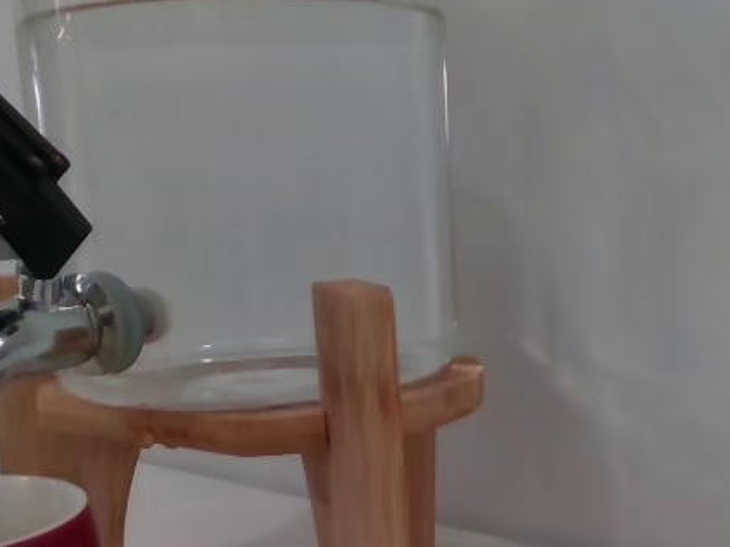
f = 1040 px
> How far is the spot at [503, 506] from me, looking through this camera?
Approx. 0.517 meters.
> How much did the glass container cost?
Can't tell from the photo.
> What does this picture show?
A clear glass dispenser with a metal spigot sits on a wooden stand against a pale wall, with part of a red cup and a black gripper-like part at the left edge.
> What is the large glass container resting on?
The glass container is resting on a wooden stand.
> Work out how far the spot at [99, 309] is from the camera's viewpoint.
Approx. 0.336 meters.
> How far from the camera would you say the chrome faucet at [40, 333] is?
Approx. 0.325 meters.
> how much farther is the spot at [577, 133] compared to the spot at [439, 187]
Approx. 0.087 meters.
